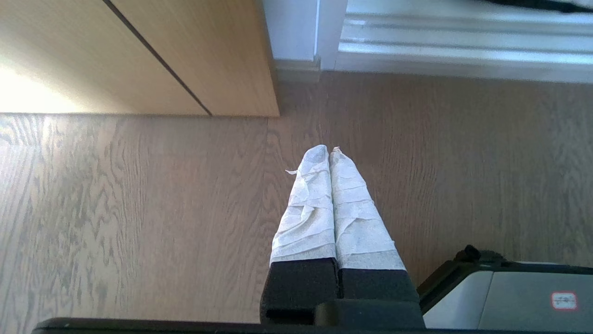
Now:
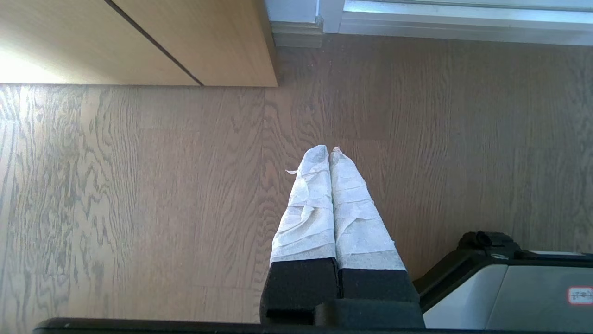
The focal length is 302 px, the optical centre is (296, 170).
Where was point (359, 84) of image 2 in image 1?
[354, 114]
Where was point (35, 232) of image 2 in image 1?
[43, 252]
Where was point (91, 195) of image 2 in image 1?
[100, 216]
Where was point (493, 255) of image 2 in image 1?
[480, 265]
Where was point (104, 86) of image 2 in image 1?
[120, 115]
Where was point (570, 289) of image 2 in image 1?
[554, 295]
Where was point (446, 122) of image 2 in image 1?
[434, 148]
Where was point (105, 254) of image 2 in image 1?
[110, 274]
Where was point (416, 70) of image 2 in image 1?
[405, 102]
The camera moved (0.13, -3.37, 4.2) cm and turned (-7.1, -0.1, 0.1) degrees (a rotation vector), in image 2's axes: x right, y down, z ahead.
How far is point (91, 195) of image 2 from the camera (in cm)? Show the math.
Match in image 1: (100, 216)
Lens distortion: small
Without the rotation = (100, 216) rotated by (7.1, 0.1, -0.1) degrees = (103, 179)
Disparity in y = 179 − 195 = -16 px
Pixels from centre = 179 − 170 = 9 px
Depth = (focal length × move down − pixels from centre × move ahead) ÷ disparity = (302 × (-3.37) − 9 × 4.2) ÷ (-16) = (-1017.74 − 37.8) ÷ (-16) = -1055.54 ÷ (-16) = 66.0 cm
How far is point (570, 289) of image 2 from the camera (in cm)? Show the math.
Match in image 1: (554, 295)
Lens distortion: small
Without the rotation = (554, 295) rotated by (7.1, 0.1, -0.1) degrees = (544, 253)
Disparity in y = 253 − 289 = -36 px
Pixels from centre = 253 − 170 = 83 px
Depth = (focal length × move down − pixels from centre × move ahead) ÷ disparity = (302 × (-3.37) − 83 × 4.2) ÷ (-36) = (-1017.74 − 348.6) ÷ (-36) = -1366.34 ÷ (-36) = 38.0 cm
